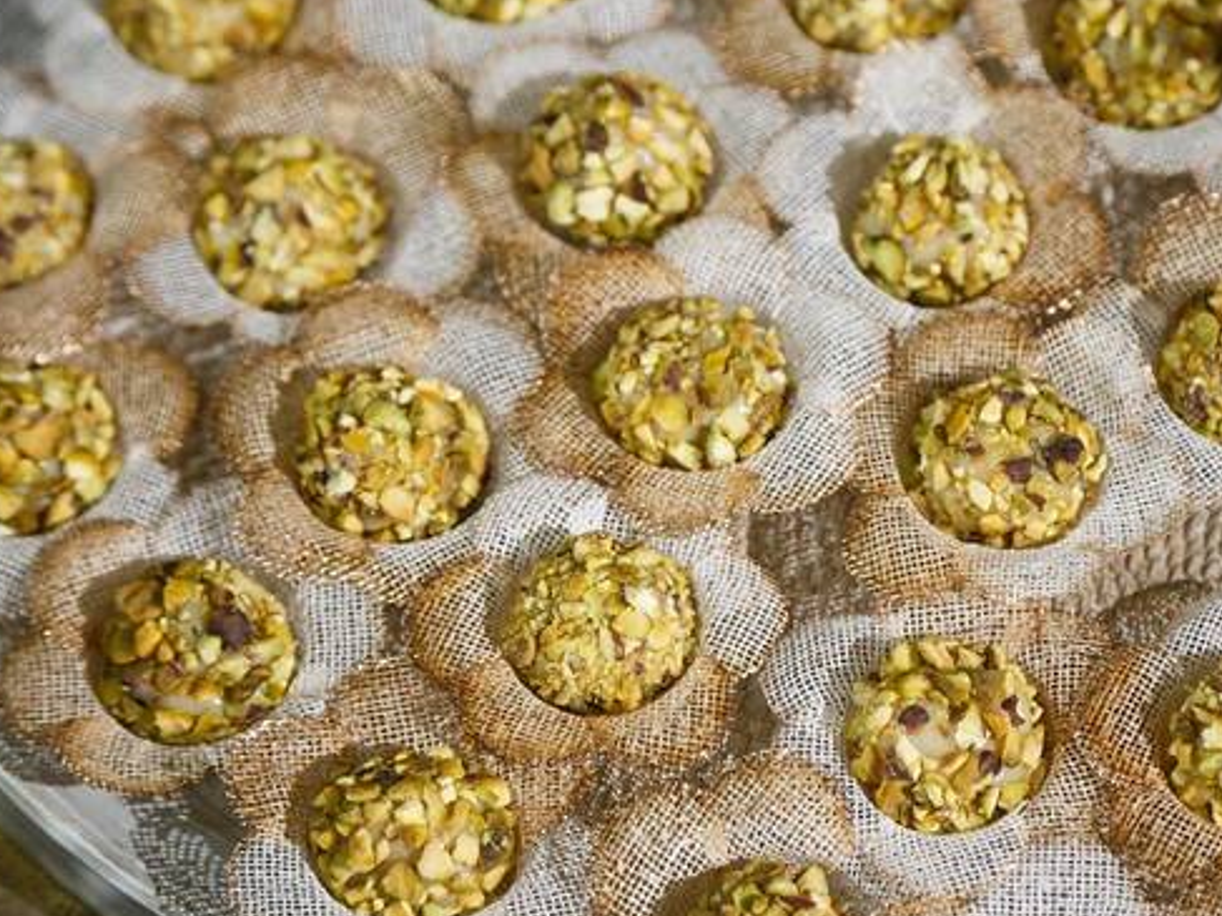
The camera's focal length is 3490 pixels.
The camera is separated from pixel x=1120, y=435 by 0.530 metres.
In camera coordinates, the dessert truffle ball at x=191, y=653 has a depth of 0.514 metres.
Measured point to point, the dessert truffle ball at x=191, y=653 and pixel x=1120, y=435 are 0.142 metres apart.
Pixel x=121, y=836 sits 0.519 metres from the camera.
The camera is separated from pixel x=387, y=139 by 0.556 metres.
